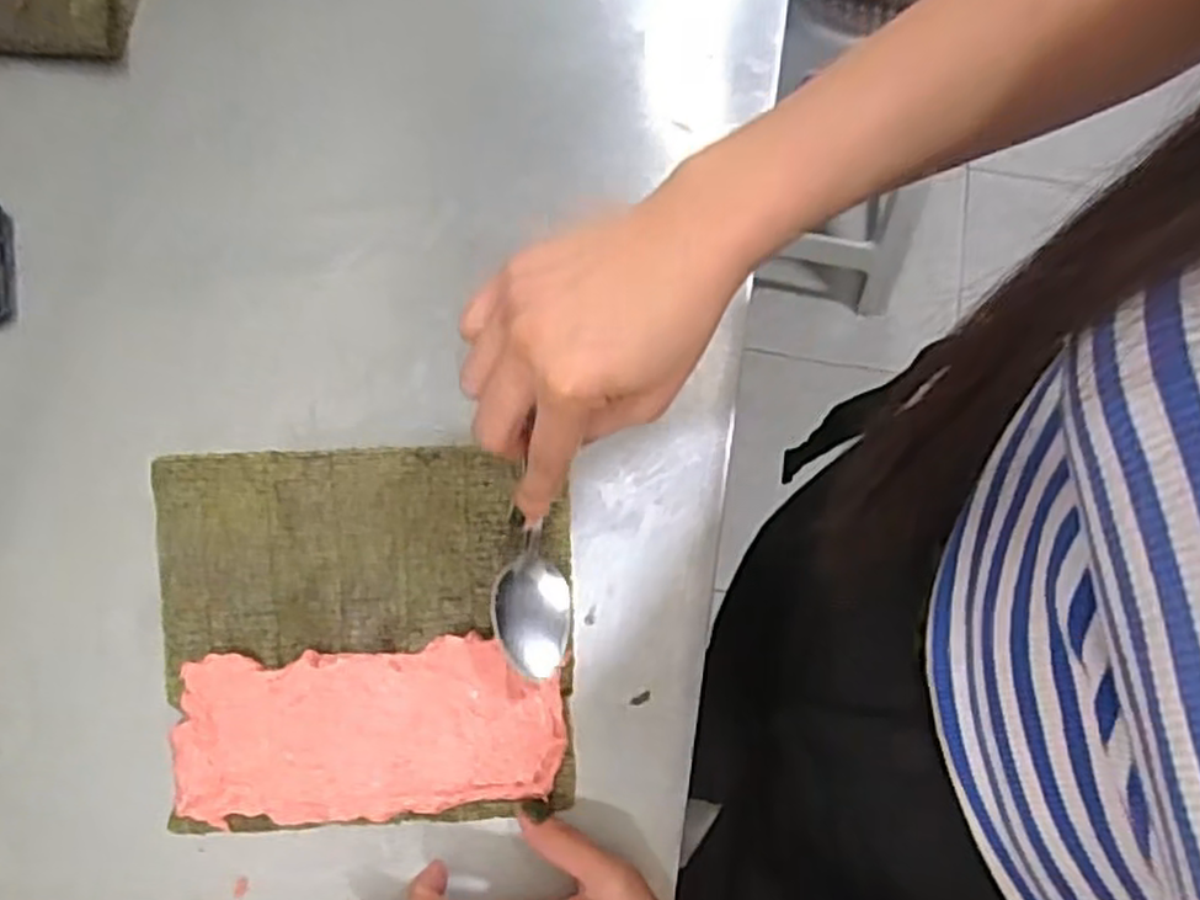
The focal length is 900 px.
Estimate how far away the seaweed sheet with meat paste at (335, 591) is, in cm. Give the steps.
Edge pixels: (155, 547), (518, 547)
Physical span ≈ 17.6 cm
Span in pixels = 518 - 155 = 363 px
Depth = focal length * physical span / span in pixels = 900 * 17.6 / 363 = 43.6 cm
